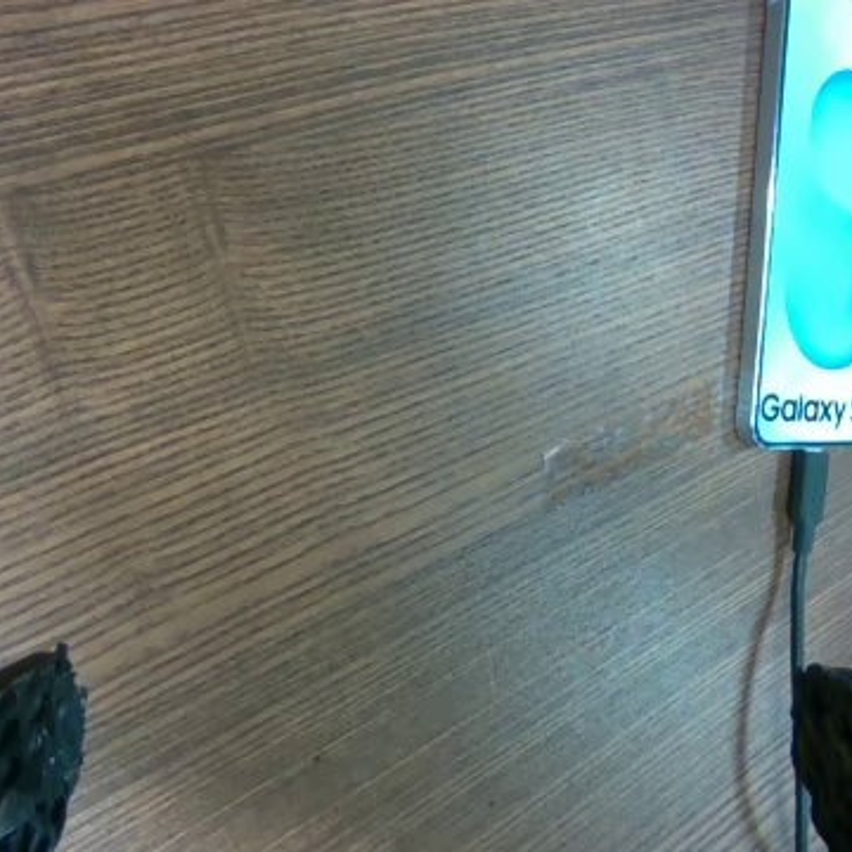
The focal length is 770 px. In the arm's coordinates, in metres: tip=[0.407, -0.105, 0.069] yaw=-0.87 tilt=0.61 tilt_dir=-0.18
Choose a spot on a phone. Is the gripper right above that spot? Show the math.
Phone: pixel (843, 46)
Where the gripper would land: (268, 556)
Error right in the picture ≈ 0.175 m
Error up in the picture ≈ 0.141 m
Picture right, in the arm's axes = (cos(yaw), sin(yaw)) = (cos(-0.87), sin(-0.87)) = (0.645, -0.764)
Picture up, in the arm's axes = (-sin(yaw), cos(yaw)) = (0.764, 0.645)
Move = error right · picture right + error up · picture up = 0.175 · (0.645, -0.764) + 0.141 · (0.764, 0.645) = (0.221, -0.043) m
Target = tip + move = (0.407, -0.105) + (0.221, -0.043) = (0.628, -0.148) m
Distance to move = √(0.221² + (-0.043)²) = 0.225 m
Lined up (within 0.02 m)? 0.225 ≥ 0.02, so no
